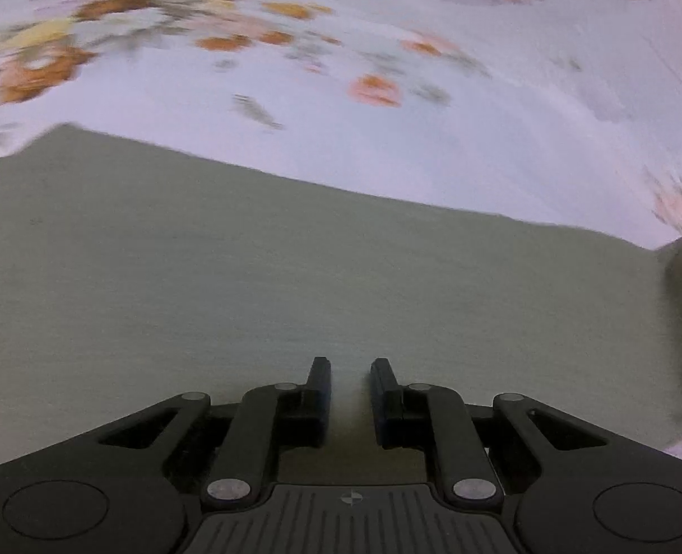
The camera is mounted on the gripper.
Give the depth of point (168,88) relative to the camera.
(A) 0.54 meters
(B) 0.32 meters
Answer:
B
Kindly provide the distance between point (553,167) and point (122,313).
(A) 0.19 meters
(B) 0.39 meters
Answer:
B
Give the depth of point (436,15) relative to the camera.
(A) 0.45 meters
(B) 0.31 meters
(C) 0.93 meters
(D) 0.65 meters
Answer:
D
Point (122,313) or point (56,76), which one's closer?
(A) point (56,76)
(B) point (122,313)
Answer:
B
I want the one farther from the camera, point (564,189) or point (51,5).
(A) point (51,5)
(B) point (564,189)
Answer:
A
In this picture, how far from the camera is point (553,167)?
(A) 0.73 meters
(B) 0.38 meters
Answer:
B
